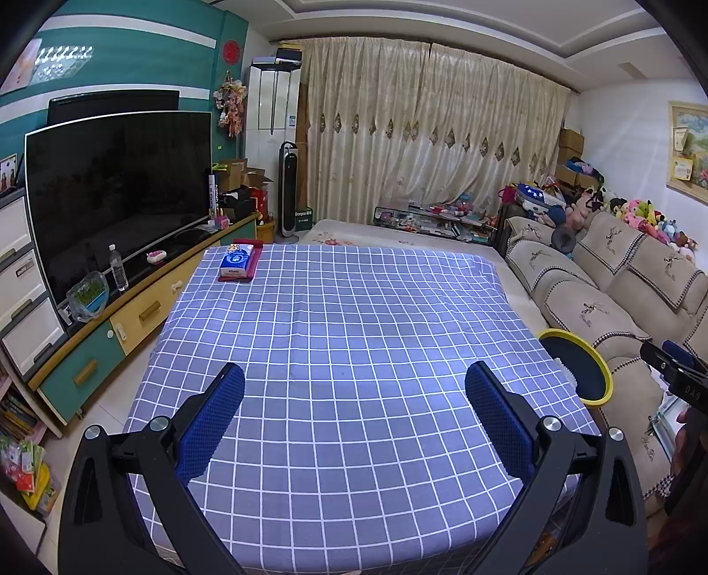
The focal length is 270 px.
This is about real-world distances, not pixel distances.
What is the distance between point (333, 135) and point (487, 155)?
5.557 feet

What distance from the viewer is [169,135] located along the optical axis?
48.81 inches

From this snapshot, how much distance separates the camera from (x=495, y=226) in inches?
100.82

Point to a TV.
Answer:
(115, 186)

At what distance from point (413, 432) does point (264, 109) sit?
8.993 feet

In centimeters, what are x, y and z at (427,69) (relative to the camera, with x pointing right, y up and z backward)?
(79.3, 231.7, -204.8)

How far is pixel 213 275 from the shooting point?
490 millimetres

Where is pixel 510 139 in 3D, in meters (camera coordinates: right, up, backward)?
(1.720, 1.643, -2.243)

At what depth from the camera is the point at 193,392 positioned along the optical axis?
26.3cm

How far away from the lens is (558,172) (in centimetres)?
204.8

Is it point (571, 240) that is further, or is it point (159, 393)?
point (571, 240)

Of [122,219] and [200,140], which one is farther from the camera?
[200,140]

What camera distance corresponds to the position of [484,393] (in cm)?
8.8

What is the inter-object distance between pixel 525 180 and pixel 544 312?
187.8 cm

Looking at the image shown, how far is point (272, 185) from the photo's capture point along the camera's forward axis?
2386mm

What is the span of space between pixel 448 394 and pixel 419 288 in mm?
253

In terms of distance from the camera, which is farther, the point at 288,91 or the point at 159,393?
the point at 288,91

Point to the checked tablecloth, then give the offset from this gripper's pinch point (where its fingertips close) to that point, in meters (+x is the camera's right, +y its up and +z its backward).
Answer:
[345,319], offset (-0.009, -0.007, -0.287)

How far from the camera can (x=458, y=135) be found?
2.389 metres

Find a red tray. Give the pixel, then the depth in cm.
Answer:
(254, 262), 52.7 cm
